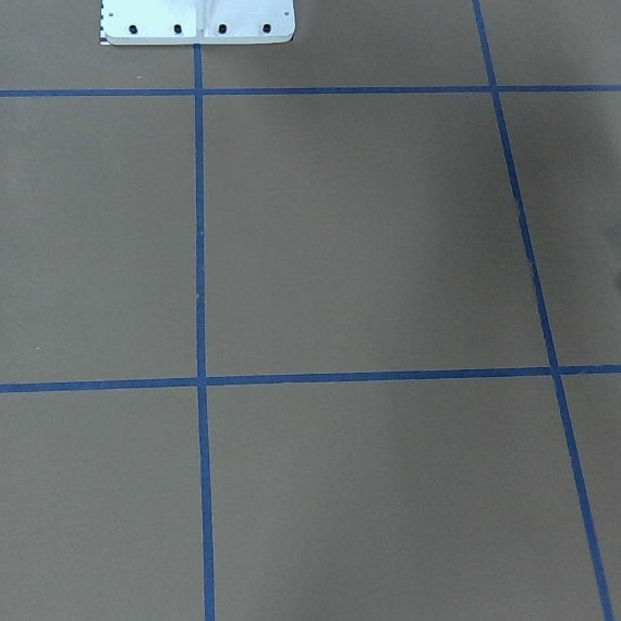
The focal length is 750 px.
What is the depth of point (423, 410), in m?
0.832
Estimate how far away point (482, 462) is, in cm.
81.0
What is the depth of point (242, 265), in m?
0.890
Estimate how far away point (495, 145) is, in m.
0.981
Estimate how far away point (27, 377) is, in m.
0.827
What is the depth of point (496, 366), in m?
0.855
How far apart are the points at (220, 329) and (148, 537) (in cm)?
23.7
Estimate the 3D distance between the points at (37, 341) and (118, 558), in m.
0.252
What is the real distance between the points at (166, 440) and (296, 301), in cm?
21.9
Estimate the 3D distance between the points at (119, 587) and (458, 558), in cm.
34.4
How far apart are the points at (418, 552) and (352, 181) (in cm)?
44.5
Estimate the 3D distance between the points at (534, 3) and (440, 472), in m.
0.696
